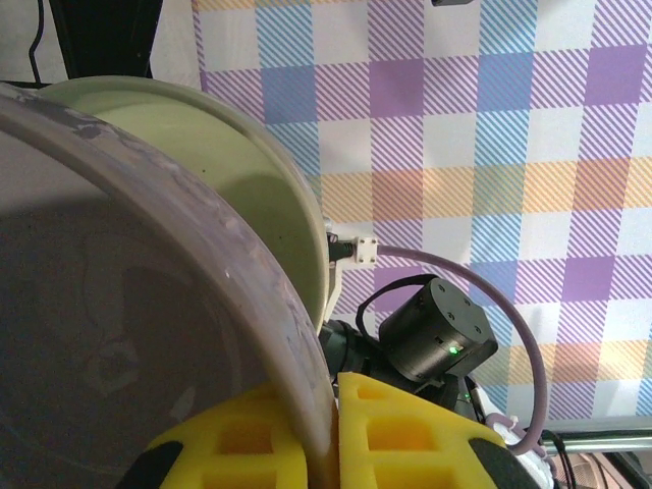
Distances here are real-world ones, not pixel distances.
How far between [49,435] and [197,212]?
0.393ft

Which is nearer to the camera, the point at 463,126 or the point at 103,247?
the point at 103,247

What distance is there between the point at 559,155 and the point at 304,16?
482mm

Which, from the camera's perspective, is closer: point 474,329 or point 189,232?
point 189,232

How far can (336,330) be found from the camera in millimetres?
303

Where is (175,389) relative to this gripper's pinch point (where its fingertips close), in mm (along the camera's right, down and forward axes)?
(-47, 11, 36)

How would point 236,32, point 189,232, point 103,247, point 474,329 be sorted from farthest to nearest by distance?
1. point 236,32
2. point 474,329
3. point 103,247
4. point 189,232

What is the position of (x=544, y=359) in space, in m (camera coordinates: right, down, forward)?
(0.441, 0.223, 0.780)

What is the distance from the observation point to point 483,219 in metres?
0.707

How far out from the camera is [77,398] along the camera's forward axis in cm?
13.3

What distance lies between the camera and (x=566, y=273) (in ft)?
2.399

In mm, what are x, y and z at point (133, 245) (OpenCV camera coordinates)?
(-52, 0, 112)

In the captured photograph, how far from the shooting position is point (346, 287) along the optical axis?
74.6 cm

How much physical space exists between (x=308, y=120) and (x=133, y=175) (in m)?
0.637

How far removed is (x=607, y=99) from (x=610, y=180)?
0.446ft

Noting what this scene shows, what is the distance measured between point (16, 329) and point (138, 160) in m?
0.098

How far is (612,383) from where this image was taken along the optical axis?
793 mm

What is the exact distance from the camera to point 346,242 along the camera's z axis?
287 mm

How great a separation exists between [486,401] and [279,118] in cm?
51.4

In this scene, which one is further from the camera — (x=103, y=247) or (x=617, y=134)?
(x=617, y=134)

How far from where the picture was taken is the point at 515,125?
2.173 ft

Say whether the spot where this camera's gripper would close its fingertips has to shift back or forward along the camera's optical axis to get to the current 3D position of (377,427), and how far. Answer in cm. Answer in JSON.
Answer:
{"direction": "back", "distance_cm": 2.2}

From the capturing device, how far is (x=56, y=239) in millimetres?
114

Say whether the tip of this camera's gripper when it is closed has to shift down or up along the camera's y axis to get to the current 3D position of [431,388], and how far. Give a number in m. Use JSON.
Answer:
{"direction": "down", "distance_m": 0.077}

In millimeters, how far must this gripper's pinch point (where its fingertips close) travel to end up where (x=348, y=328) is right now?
222

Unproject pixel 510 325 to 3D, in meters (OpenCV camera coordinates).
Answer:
(0.365, 0.153, 0.762)

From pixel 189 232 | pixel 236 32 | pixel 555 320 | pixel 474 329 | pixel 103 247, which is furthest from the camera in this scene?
pixel 555 320
